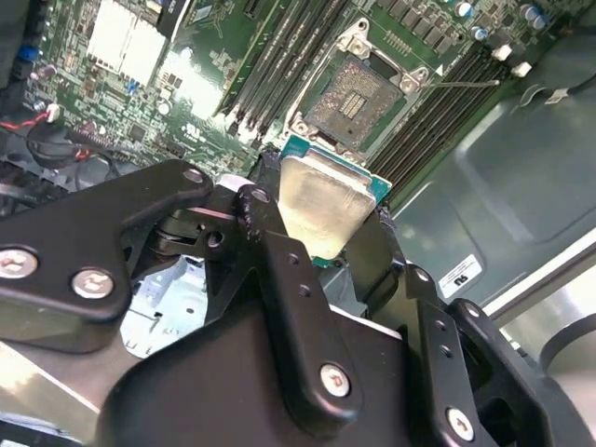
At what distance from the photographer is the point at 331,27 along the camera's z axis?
0.816 ft

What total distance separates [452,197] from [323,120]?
11.4 cm

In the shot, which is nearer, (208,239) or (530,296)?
(208,239)

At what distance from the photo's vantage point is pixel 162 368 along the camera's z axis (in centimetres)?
5.7

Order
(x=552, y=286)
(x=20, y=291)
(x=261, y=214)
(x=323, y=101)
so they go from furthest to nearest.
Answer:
(x=323, y=101), (x=552, y=286), (x=261, y=214), (x=20, y=291)

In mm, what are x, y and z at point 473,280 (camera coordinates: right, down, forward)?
(108, 36, 224)

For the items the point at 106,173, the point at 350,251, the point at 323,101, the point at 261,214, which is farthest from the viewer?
the point at 106,173

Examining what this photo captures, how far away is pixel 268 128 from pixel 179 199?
21.0 cm

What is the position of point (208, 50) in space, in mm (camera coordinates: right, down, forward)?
(-63, -122, 261)

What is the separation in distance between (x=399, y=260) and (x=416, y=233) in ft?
0.59

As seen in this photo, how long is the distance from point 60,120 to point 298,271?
0.30 m

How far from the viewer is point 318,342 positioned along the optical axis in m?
0.07

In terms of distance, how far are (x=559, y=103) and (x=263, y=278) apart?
0.811ft

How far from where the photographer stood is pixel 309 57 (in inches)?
10.29

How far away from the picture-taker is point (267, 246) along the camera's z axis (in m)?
0.09

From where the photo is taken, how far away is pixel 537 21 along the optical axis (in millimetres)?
241

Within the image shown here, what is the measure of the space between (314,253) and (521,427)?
9.7 cm

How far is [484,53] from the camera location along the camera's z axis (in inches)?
9.73

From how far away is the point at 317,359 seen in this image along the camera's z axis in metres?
0.06

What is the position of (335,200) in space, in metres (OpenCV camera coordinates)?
(0.016, -0.008, 0.147)

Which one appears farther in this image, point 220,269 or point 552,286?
point 552,286

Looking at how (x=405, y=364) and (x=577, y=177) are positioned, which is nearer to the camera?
(x=405, y=364)

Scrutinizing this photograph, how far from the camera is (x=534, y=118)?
0.809ft
